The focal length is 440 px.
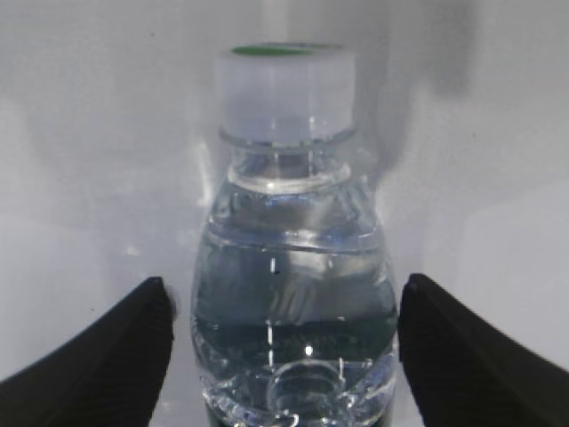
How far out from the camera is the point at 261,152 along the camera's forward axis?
13.4cm

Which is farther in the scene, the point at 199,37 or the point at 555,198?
the point at 555,198

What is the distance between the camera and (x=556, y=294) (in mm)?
166

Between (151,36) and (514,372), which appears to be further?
(151,36)

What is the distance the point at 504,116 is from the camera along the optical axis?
0.442 feet

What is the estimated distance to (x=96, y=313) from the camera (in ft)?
0.55

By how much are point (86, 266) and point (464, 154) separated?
13.5 centimetres

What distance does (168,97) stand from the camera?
0.13 metres

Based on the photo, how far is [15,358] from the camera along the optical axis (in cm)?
17.6

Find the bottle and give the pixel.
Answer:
(294, 268)

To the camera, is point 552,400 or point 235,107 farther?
point 235,107

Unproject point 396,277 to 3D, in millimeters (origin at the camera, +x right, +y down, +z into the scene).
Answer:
(41, 30, 162)

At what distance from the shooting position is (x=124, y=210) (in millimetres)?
147

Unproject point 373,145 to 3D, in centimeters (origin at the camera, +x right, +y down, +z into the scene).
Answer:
(2.8, -1.6, 13.8)

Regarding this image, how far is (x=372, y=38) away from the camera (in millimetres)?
124

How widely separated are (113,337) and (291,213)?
6.5 centimetres

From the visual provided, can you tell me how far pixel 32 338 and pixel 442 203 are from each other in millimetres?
162
